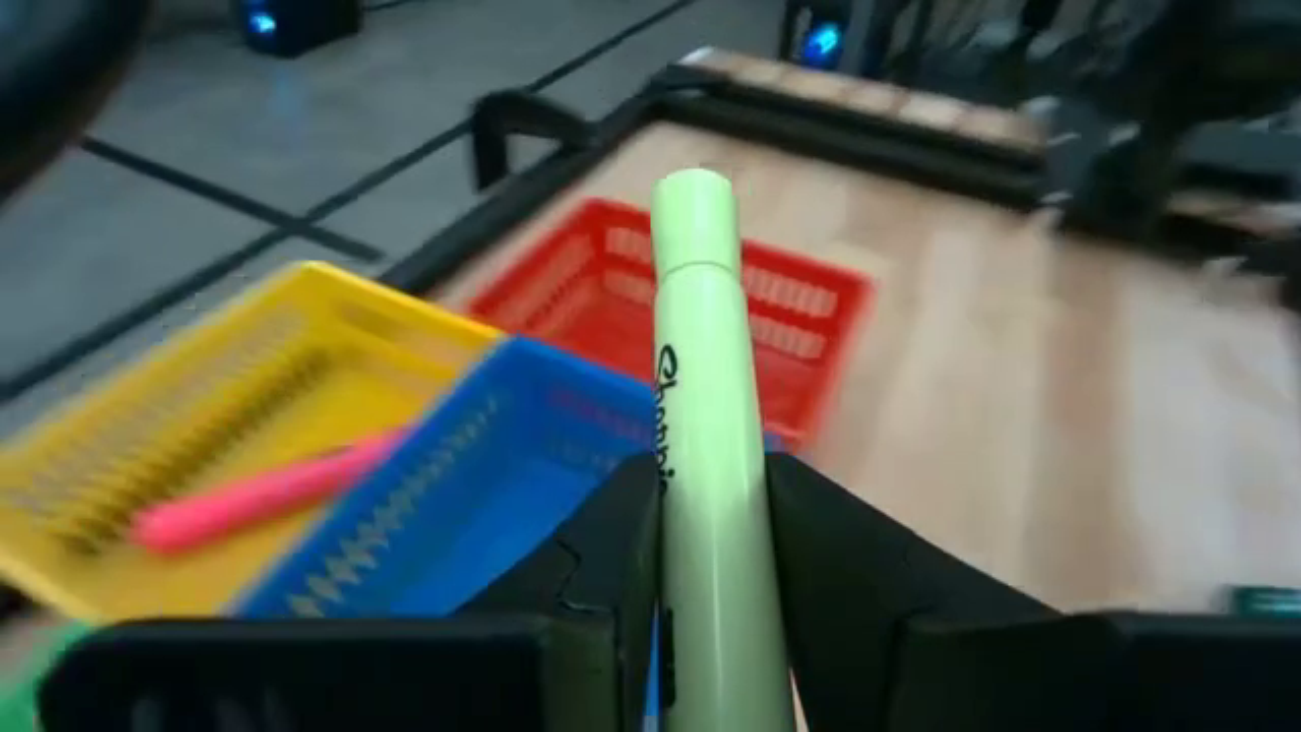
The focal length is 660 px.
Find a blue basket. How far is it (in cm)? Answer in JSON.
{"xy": [478, 478], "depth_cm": 25.9}
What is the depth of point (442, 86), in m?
2.691
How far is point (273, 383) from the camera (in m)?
0.289
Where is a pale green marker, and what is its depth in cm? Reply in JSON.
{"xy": [700, 407], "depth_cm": 10.1}
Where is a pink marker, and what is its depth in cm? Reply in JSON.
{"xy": [267, 499], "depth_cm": 25.0}
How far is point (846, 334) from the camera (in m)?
0.278
